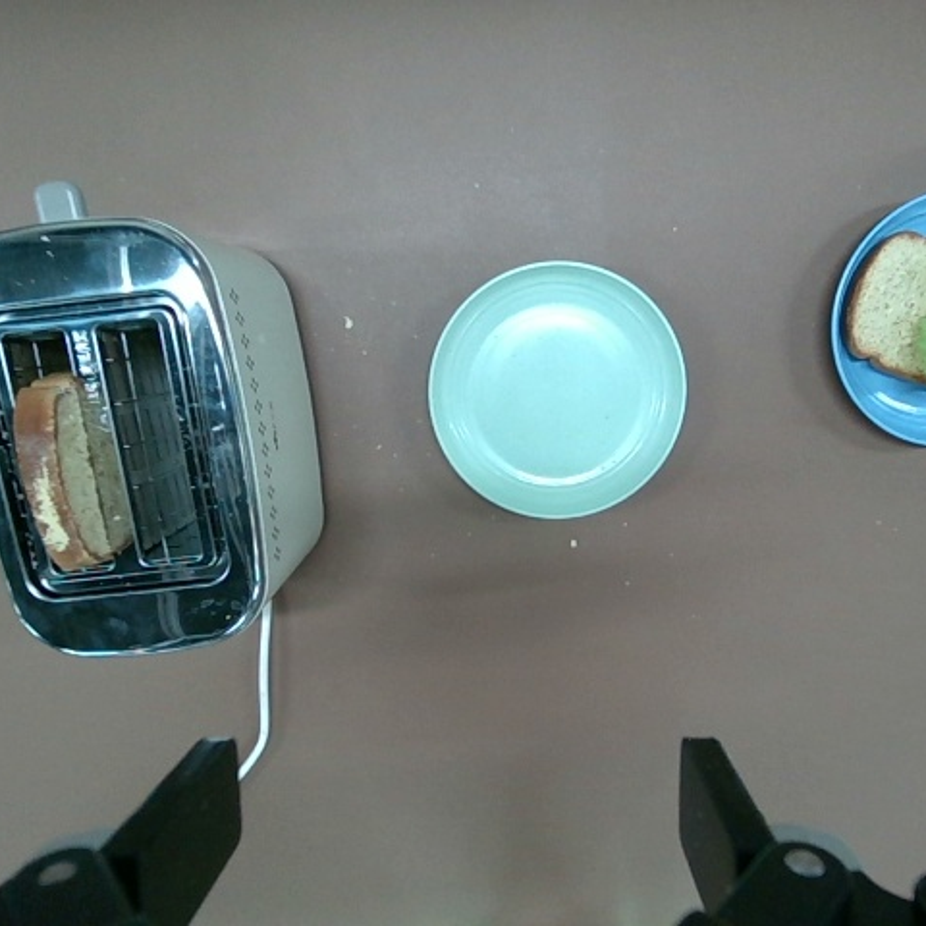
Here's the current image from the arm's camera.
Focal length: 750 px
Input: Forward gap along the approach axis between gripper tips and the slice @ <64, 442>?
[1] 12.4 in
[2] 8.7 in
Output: [2]
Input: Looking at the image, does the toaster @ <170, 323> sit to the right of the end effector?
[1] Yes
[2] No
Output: [2]
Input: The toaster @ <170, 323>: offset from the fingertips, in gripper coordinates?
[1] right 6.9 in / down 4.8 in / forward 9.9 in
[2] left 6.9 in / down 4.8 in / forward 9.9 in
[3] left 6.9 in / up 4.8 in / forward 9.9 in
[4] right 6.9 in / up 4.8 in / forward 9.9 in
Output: [3]
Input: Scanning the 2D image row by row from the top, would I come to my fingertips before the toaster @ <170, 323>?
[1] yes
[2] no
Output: [2]
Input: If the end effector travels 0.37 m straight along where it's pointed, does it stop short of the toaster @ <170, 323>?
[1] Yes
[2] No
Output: [2]
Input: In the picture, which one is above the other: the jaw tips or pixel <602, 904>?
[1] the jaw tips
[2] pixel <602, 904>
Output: [1]
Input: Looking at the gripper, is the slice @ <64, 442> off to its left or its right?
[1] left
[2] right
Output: [1]
